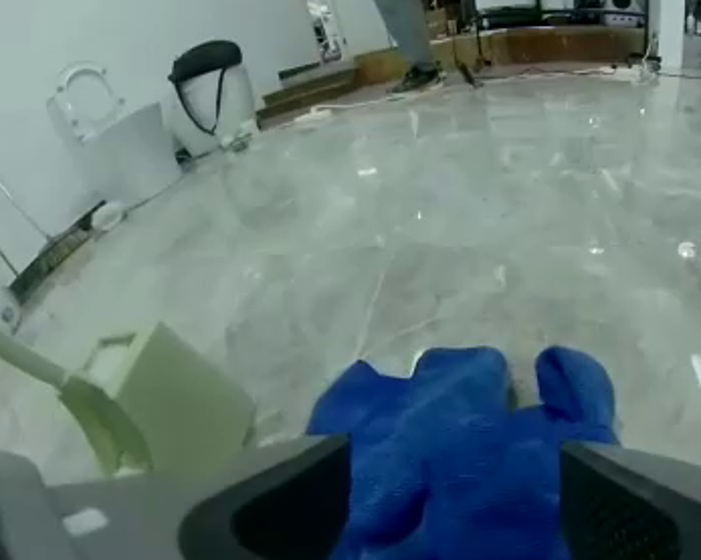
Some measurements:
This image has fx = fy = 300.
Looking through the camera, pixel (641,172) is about 305 millimeters away.
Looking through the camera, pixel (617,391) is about 139 millimeters away.
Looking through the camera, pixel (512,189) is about 377 millimeters away.
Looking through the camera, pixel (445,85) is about 1405 millimeters away.
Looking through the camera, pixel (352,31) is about 3756 millimeters away.
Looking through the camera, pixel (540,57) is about 1757 millimeters away.
